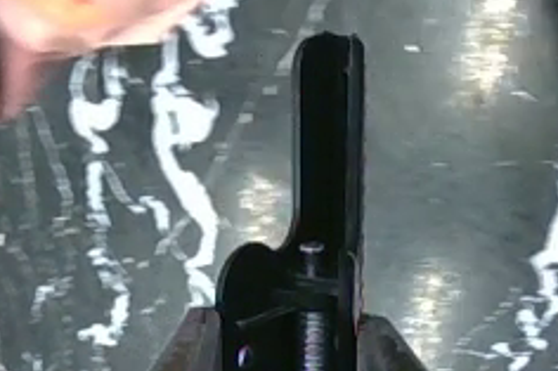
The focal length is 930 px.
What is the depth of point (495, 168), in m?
0.21
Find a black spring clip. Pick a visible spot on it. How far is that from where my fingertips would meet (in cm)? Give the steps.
Where the fingertips would meet: pixel (298, 338), depth ~ 14.9 cm
Black spring clip: pixel (327, 173), depth ~ 15.5 cm
Forward = object depth - fingertip depth = 15.5 - 14.9 = 0.6 cm
Right of the fingertips ~ 0.5 cm
Down from the fingertips ~ -2.7 cm
Total distance = sqrt(forward**2 + right**2 + down**2) = sqrt(0.6**2 + 0.5**2 + (-2.7)**2) = 2.8 cm
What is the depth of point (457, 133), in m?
0.21
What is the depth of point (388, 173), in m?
0.23
